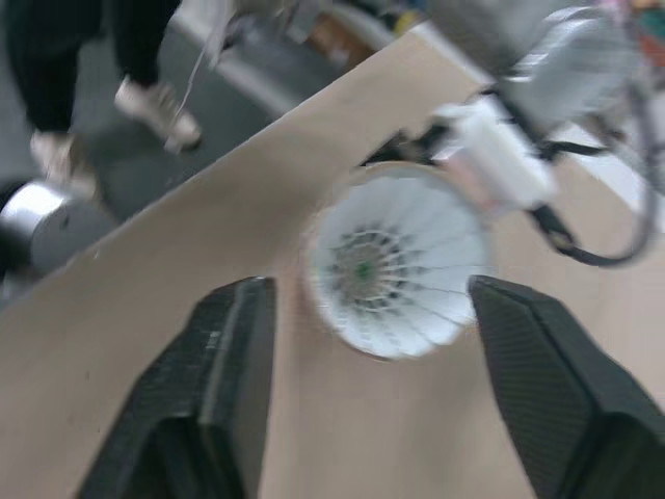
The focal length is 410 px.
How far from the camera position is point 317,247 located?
0.163 metres

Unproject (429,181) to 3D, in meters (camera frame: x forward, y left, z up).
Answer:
(0.163, -0.037, 0.026)

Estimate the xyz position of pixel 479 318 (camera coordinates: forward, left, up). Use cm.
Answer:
(9.9, -3.5, -1.7)

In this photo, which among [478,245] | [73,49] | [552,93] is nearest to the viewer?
[478,245]

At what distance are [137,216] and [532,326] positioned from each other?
25.4 cm

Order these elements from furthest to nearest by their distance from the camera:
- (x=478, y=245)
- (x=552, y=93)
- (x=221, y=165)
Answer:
1. (x=221, y=165)
2. (x=552, y=93)
3. (x=478, y=245)

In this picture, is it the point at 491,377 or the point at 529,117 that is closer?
the point at 491,377

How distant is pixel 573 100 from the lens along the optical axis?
0.219 m

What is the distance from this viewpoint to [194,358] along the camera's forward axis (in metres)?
0.063

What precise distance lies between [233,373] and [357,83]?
41.0 cm

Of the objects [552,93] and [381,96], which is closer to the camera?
[552,93]

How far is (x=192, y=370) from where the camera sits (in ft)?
0.199

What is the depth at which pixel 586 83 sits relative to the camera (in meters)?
0.218

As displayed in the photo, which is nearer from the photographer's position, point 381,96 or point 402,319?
point 402,319

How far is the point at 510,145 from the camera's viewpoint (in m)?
0.176

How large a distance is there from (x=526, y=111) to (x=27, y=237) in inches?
13.81

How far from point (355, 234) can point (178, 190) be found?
154 mm

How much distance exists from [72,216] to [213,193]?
0.141 metres

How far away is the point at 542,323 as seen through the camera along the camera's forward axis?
7.2cm

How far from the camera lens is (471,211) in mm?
165

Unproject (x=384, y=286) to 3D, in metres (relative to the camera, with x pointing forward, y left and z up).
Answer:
(0.198, -0.023, -0.019)

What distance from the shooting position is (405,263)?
0.193m
